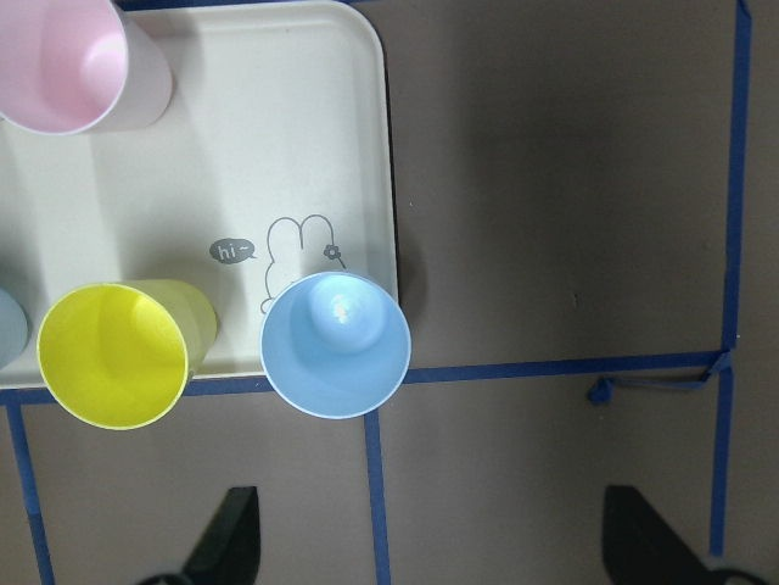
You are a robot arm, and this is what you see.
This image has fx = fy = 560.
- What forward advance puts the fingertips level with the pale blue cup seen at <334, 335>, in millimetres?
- 210 millimetres
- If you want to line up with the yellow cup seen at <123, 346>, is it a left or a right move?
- Left
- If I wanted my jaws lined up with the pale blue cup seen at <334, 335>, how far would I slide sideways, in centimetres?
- Left by 5 centimetres
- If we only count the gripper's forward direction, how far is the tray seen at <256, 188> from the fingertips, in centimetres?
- 21 centimetres
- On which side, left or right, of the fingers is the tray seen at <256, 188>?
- Left
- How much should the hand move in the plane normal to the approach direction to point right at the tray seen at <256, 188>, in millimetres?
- Left by 99 millimetres, then up by 102 millimetres
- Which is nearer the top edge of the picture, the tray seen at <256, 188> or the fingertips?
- The tray seen at <256, 188>
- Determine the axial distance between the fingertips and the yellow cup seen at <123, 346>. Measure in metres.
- 0.18 metres
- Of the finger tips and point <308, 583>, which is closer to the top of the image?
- The finger tips
